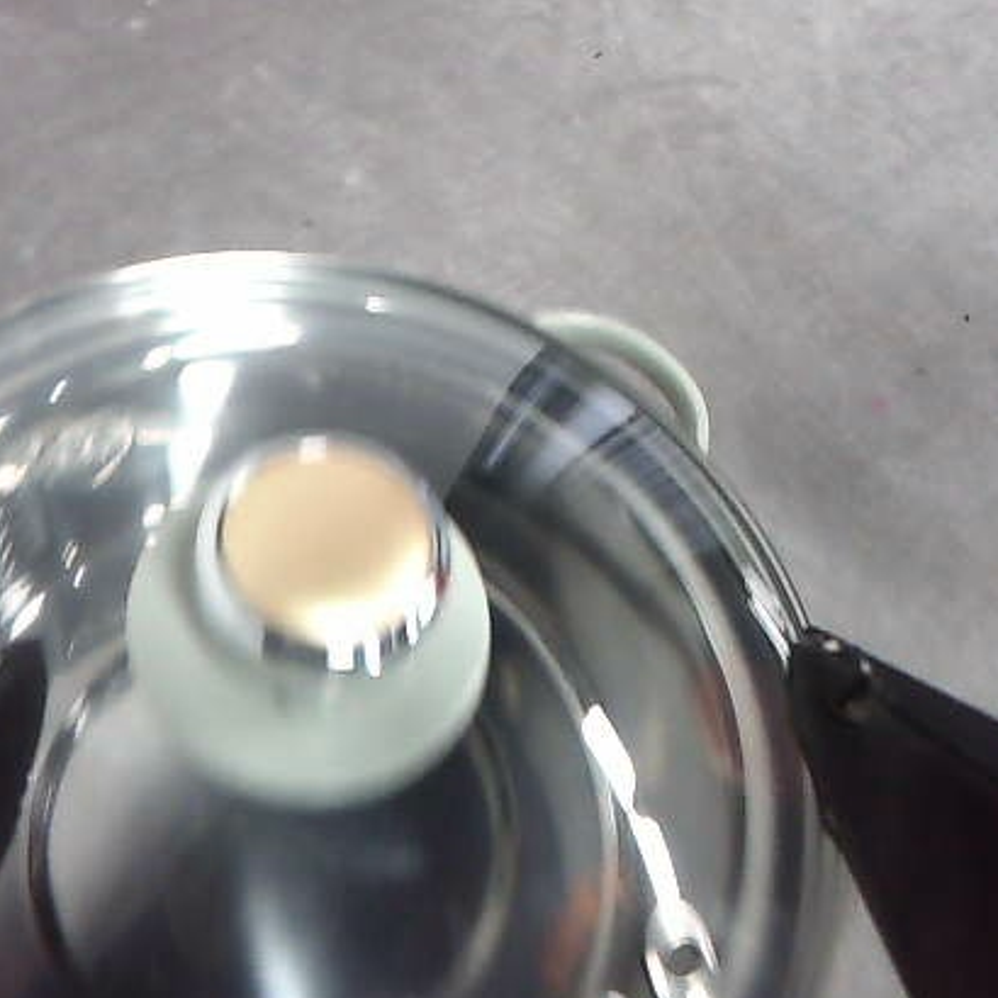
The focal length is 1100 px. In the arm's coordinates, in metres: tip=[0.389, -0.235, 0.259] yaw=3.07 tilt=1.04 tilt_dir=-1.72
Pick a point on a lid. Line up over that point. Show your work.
Lid: pixel (237, 668)
Spot straight below the gripper: (338, 978)
Offset right in the picture ≈ -0.025 m
Offset up in the picture ≈ 0.033 m
Picture right, in the arm's axes = (cos(yaw), sin(yaw)) = (cos(3.07), sin(3.07)) = (-0.997, 0.072)
Picture up, in the arm's axes = (-sin(yaw), cos(yaw)) = (-0.072, -0.997)
Move = offset right · picture right + offset up · picture up = -0.025 · (-0.997, 0.072) + 0.033 · (-0.072, -0.997) = (0.023, -0.035) m
Goal = tip + move = (0.389, -0.235) + (0.023, -0.035) = (0.412, -0.270) m
Length of the move = √(0.023² + (-0.035)²) = 0.042 m
Lined up already (within 0.02 m)? 0.042 ≥ 0.02, so no
